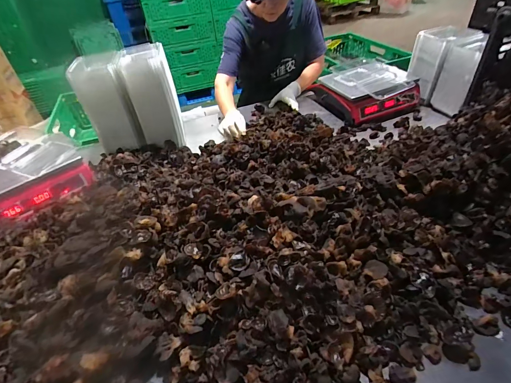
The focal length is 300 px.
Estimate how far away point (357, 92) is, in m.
1.162
